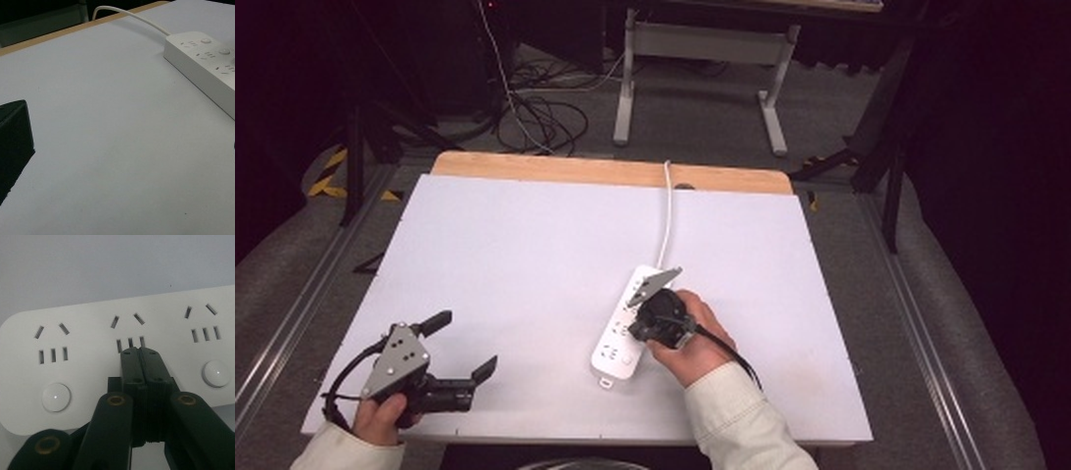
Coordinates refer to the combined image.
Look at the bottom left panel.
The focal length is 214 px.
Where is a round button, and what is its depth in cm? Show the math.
Position in the image: (56, 397)
Endpoints: (42, 397), (70, 397)
Span in the image = 70 - 42 = 28 px
True span ≈ 1.4 cm
Depth = focal length * true span / span in the image = 214 * 1.4 / 28 = 10.7 cm
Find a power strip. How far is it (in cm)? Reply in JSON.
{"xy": [88, 331], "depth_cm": 11.9}
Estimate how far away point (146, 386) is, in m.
0.074
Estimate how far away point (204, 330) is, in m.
0.121
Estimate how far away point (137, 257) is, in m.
0.170
